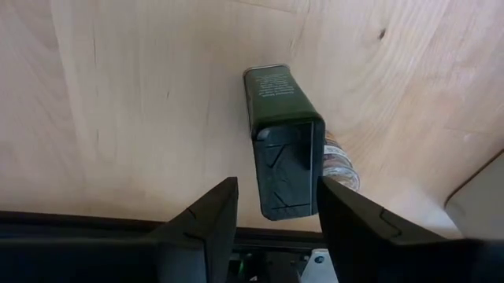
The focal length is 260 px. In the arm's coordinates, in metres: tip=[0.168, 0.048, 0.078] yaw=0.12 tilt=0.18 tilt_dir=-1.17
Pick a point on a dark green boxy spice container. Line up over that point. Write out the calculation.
Dark green boxy spice container: at (285, 149)
Going straight down, the gripper lands at: (276, 178)
Error right in the picture ≈ 0.003 m
Error up in the picture ≈ 0.015 m
Picture right, in the arm's axes = (cos(yaw), sin(yaw)) = (cos(0.12), sin(0.12)) = (0.993, 0.120)
Picture up, in the arm's axes = (-sin(yaw), cos(yaw)) = (-0.120, 0.993)
Move = error right · picture right + error up · picture up = 0.003 · (0.993, 0.120) + 0.015 · (-0.120, 0.993) = (0.001, 0.015) m
Goal = tip + move = (0.168, 0.048) + (0.001, 0.015) = (0.169, 0.063) m
Distance to move = √(0.001² + 0.015²) = 0.015 m
Already lined up (within 0.02 m)? 0.015 < 0.02, so yes
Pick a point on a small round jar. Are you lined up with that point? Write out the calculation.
Small round jar: at (344, 167)
Going straight down, the gripper lands at: (276, 178)
Error right in the picture ≈ 0.049 m
Error up in the picture ≈ -0.022 m (measured parallel to the ground, though from here the point appears above the landing spot)
Picture right, in the arm's axes = (cos(yaw), sin(yaw)) = (cos(0.12), sin(0.12)) = (0.993, 0.120)
Picture up, in the arm's axes = (-sin(yaw), cos(yaw)) = (-0.120, 0.993)
Move = error right · picture right + error up · picture up = 0.049 · (0.993, 0.120) + (-0.022) · (-0.120, 0.993) = (0.051, -0.016) m
Goal = tip + move = (0.168, 0.048) + (0.051, -0.016) = (0.219, 0.032) m
Distance to move = √(0.051² + (-0.016)²) = 0.053 m
Lined up (within 0.02 m)? 0.053 ≥ 0.02, so no
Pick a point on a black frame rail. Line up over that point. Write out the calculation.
Black frame rail: at (119, 229)
Going straight down, the gripper lands at: (276, 178)
Error right in the picture ≈ -0.129 m
Error up in the picture ≈ -0.114 m
Picture right, in the arm's axes = (cos(yaw), sin(yaw)) = (cos(0.12), sin(0.12)) = (0.993, 0.120)
Picture up, in the arm's axes = (-sin(yaw), cos(yaw)) = (-0.120, 0.993)
Move = error right · picture right + error up · picture up = -0.129 · (0.993, 0.120) + (-0.114) · (-0.120, 0.993) = (-0.114, -0.129) m
Goal = tip + move = (0.168, 0.048) + (-0.114, -0.129) = (0.054, -0.081) m
Distance to move = √((-0.114)² + (-0.129)²) = 0.172 m
Already lined up (within 0.02 m)? 0.172 ≥ 0.02, so no
